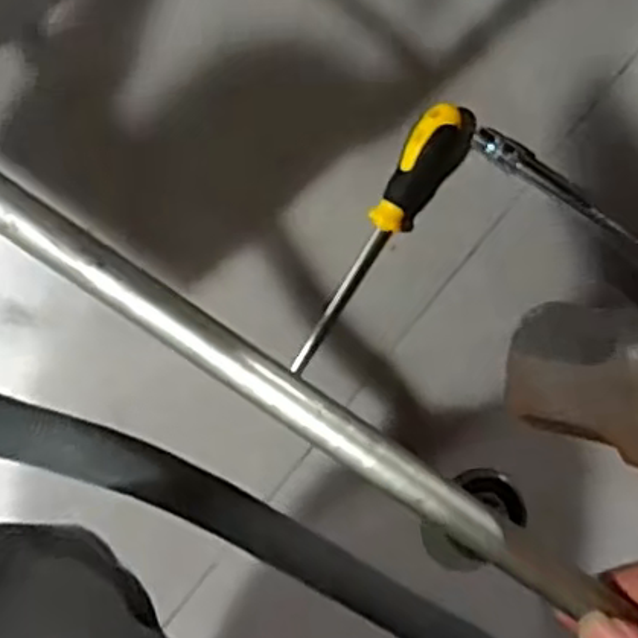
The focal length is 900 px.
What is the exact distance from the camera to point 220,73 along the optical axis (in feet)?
2.201

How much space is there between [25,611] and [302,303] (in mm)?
386

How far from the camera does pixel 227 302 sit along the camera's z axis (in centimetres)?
69.5

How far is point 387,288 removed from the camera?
2.245 ft

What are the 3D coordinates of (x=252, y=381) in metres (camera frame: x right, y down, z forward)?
(-0.018, 0.017, 0.268)

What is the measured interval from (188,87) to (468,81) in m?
0.213

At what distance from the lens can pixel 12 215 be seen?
25.4 cm

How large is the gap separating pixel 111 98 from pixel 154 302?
0.443 metres

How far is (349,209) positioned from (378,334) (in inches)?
3.78

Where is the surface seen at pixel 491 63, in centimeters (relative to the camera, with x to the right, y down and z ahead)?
(13.0, -19.3, 65.5)

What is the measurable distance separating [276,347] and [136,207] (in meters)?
0.149

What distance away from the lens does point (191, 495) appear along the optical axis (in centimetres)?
47.0

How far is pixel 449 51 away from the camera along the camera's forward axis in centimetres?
66.0

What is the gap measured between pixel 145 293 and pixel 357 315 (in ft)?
1.423

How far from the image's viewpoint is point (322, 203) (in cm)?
68.0

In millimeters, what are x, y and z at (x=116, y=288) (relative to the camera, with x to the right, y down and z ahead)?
(-56, -10, 260)

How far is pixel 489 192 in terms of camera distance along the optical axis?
0.660m

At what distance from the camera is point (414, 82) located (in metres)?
0.675

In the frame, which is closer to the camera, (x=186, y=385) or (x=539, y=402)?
(x=539, y=402)

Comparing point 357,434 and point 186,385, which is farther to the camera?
point 186,385
